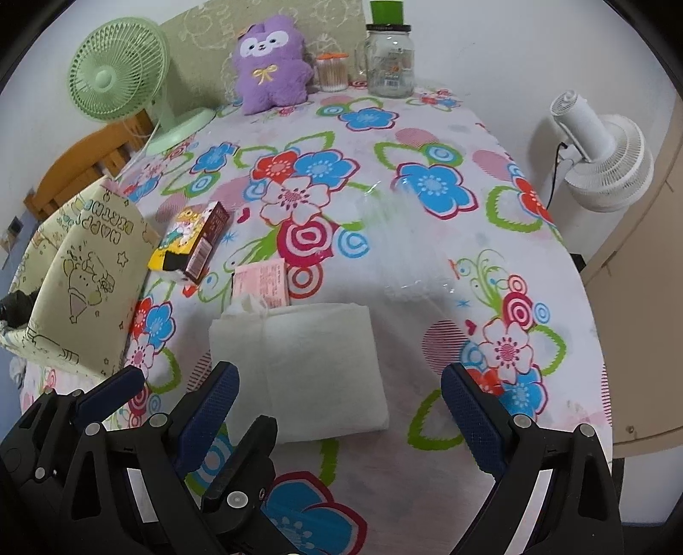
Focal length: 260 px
The actual distance between pixel 506,114 and pixel 463,495 is close to 0.747 m.
The distance from the camera to pixel 506,114 is 0.448 m.
Between pixel 331,420 and pixel 150,221, the more distant from the lens is pixel 150,221.
The camera is separated from pixel 463,495 by 0.104 m.
Along the camera's viewing axis, pixel 501,269 is 0.173 m out.
The camera sees pixel 542,183 at a depth of 0.603 m.
